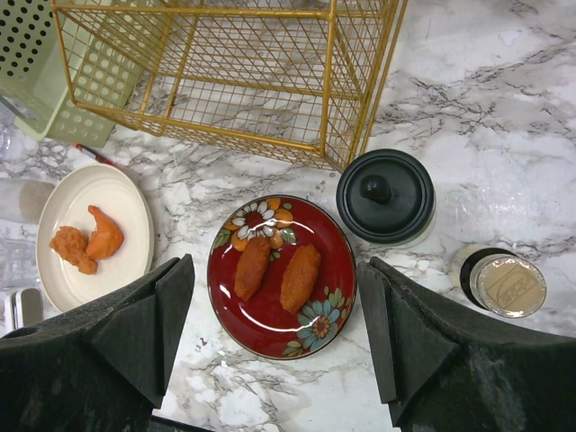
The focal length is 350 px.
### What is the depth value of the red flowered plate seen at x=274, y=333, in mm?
Somewhere near 350 millimeters.

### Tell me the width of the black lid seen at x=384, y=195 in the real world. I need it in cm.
6.1 centimeters, roughly.

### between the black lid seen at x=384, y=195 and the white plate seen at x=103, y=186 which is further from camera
The white plate sits farther back.

